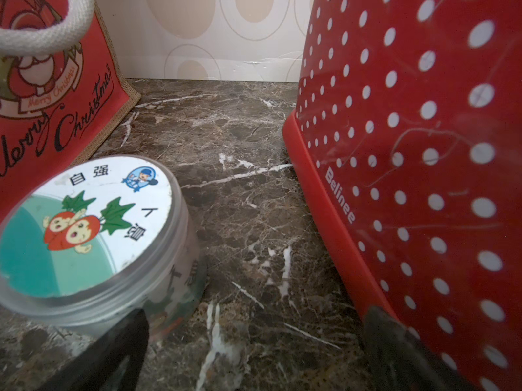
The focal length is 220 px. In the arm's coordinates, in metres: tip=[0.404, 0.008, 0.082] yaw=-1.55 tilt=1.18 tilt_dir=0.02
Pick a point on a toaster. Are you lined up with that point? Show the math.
Toaster: at (452, 168)
Spot straight below the gripper: (255, 347)
Error right in the picture ≈ 0.072 m
Error up in the picture ≈ 0.037 m
Picture right, in the arm's axes = (cos(yaw), sin(yaw)) = (cos(-1.55), sin(-1.55)) = (0.021, -1.000)
Picture up, in the arm's axes = (-sin(yaw), cos(yaw)) = (1.000, 0.021)
Move = error right × picture right + error up × picture up = 0.072 × (0.021, -1.000) + 0.037 × (1.000, 0.021) = (0.039, -0.071) m
Target = tip + move = (0.404, 0.008) + (0.039, -0.071) = (0.443, -0.063) m
Distance to move = √(0.039² + (-0.071)²) = 0.081 m
Lined up (within 0.02 m)? 0.081 ≥ 0.02, so no
